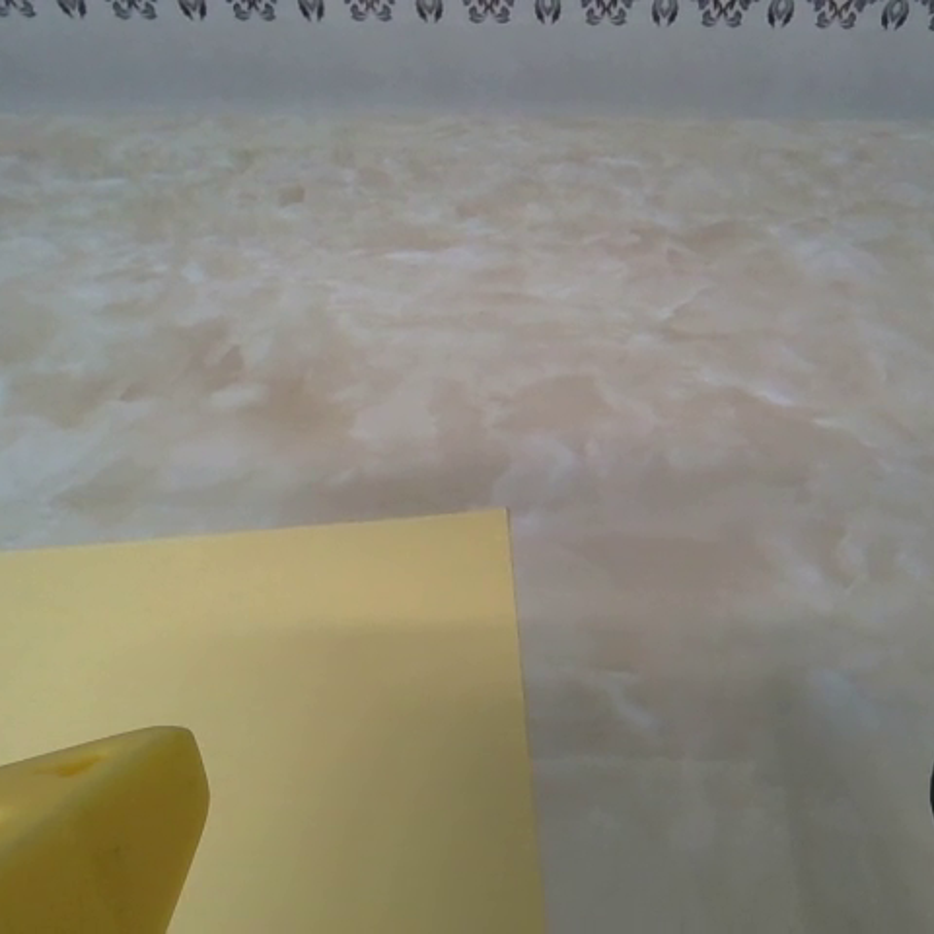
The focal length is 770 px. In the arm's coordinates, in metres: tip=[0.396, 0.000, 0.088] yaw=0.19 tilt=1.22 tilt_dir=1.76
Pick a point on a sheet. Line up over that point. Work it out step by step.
Sheet: pixel (248, 682)
Spot straight below the gripper: (578, 930)
Error right in the picture ≈ -0.078 m
Error up in the picture ≈ 0.053 m
Picture right, in the arm's axes = (cos(yaw), sin(yaw)) = (cos(0.19), sin(0.19)) = (0.982, 0.189)
Picture up, in the arm's axes = (-sin(yaw), cos(yaw)) = (-0.189, 0.982)
Move = error right × picture right + error up × picture up = -0.078 × (0.982, 0.189) + 0.053 × (-0.189, 0.982) = (-0.087, 0.037) m
New position = tip + move = (0.396, 0.000) + (-0.087, 0.037) = (0.309, 0.037) m
Distance to move = √((-0.087)² + 0.037²) = 0.095 m
Lined up before the move (within 0.02 m)? 0.095 ≥ 0.02, so no
